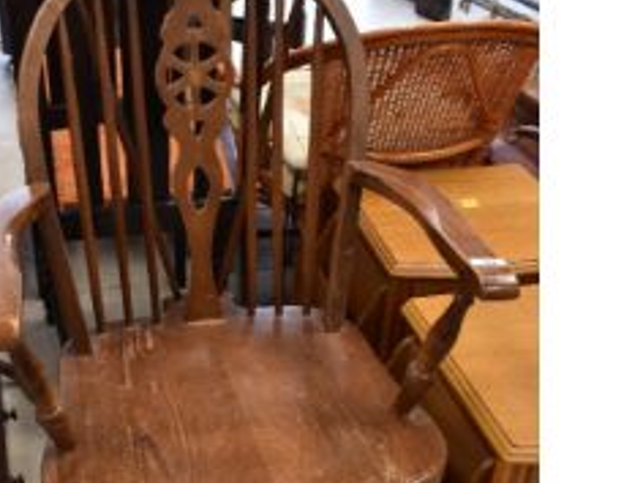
[request] distance from camera to the chair seat at (232, 429)?
[a] 3.58 m [b] 1.34 m [c] 2.19 m
[reply] b
[request] What depth would a depth sensor at the camera report for the pierced splat?
[a] 1.46 m [b] 0.83 m [c] 0.27 m [d] 0.47 m
[reply] a
